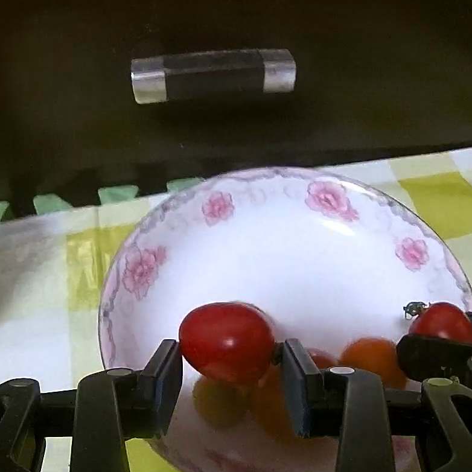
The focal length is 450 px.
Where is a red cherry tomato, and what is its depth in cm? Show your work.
Pixel: (228, 342)
Edges: (179, 328), (273, 353)
Size in the image = √((273 − 179)² + (353 − 328)²) = 97 px
Physical size ≈ 3.3 cm
Depth = focal length × physical size ÷ size in the image = 450 × 3.3 ÷ 97 = 15.3 cm
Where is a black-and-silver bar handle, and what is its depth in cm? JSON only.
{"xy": [188, 75], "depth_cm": 23.0}
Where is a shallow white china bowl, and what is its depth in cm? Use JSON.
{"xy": [312, 247], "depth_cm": 25.8}
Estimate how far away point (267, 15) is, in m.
0.23
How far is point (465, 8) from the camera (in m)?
0.23
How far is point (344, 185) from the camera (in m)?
0.26
